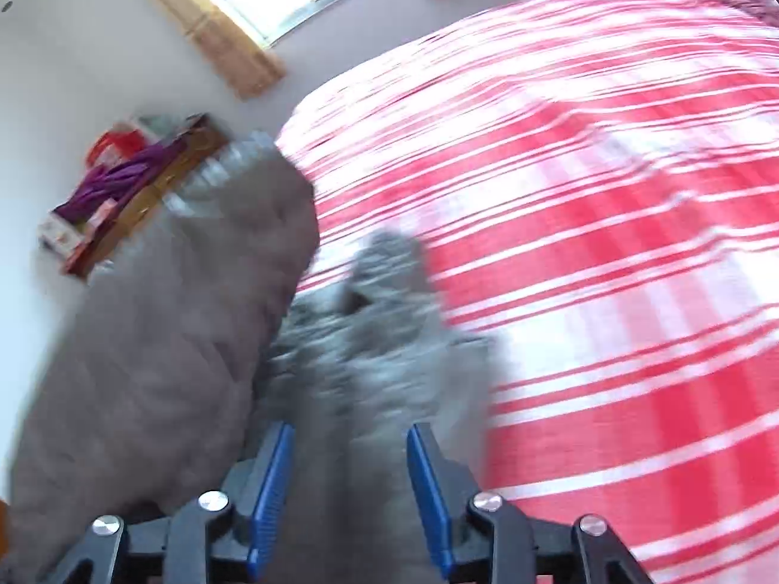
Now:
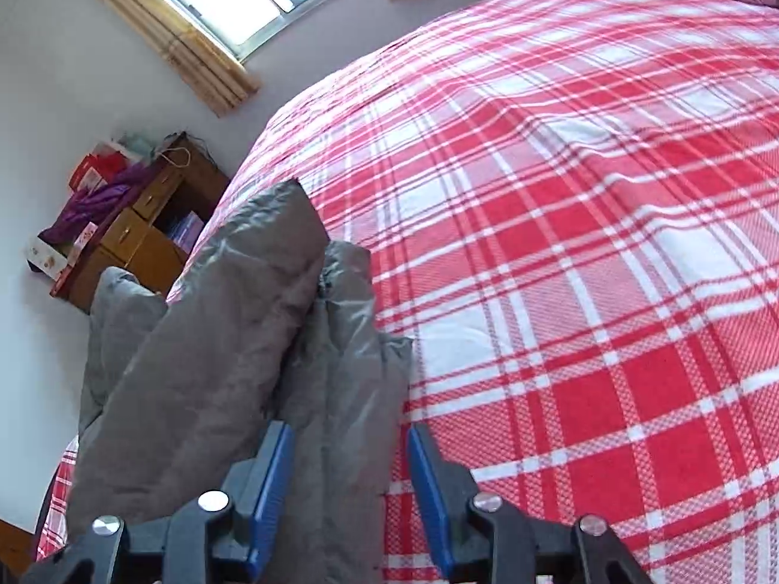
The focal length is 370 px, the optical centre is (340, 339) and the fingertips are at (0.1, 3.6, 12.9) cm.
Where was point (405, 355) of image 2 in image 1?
[487, 357]
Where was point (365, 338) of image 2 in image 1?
[438, 336]
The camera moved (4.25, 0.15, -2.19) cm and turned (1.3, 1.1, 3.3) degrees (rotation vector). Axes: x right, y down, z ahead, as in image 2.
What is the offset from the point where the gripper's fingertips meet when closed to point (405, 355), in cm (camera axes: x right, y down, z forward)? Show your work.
Match in image 1: (487, 357)
Lens distortion: too large to triangulate
Depth ~ 22.6 cm
Right of the camera = (x - centre x) * depth / focal length = (405 - 340) * 22.6 / 370 = 4.0 cm
Down from the camera = (y - centre y) * depth / focal length = (355 - 339) * 22.6 / 370 = 1.0 cm
From the fingertips = (right, down, depth) - fingertips = (4.0, 1.0, 22.6) - (0.1, 3.6, 12.9) = (3.9, -2.6, 9.7) cm
Is that point where the fingertips would close? no
